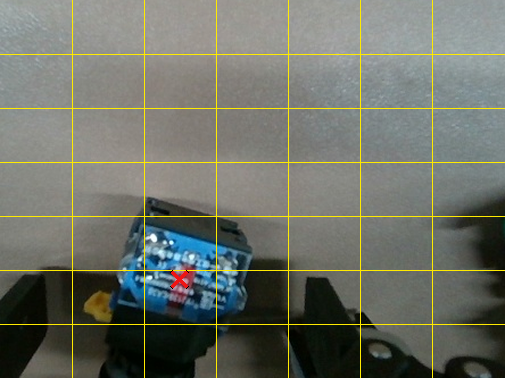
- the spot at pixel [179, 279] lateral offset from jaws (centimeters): right 0.4
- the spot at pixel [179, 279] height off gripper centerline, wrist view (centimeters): up 2.6
